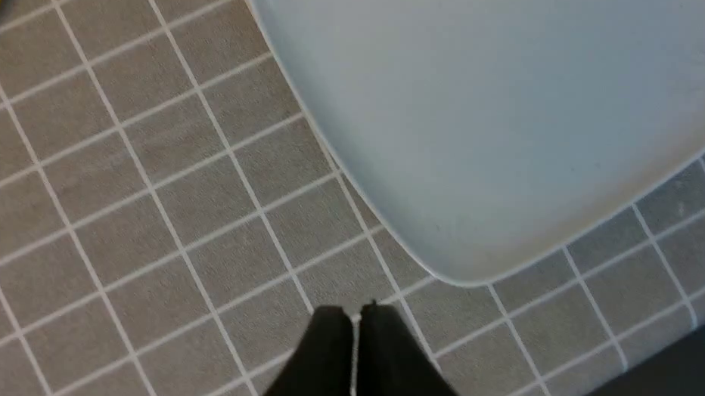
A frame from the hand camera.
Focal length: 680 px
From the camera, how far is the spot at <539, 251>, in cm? 37.2 cm
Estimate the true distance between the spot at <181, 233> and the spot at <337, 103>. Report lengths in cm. 11.2 cm
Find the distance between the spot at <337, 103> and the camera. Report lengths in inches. 14.7 in
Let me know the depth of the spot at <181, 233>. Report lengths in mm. 374 mm
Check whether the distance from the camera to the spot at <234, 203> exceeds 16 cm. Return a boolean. true
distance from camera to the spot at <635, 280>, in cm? 39.1 cm
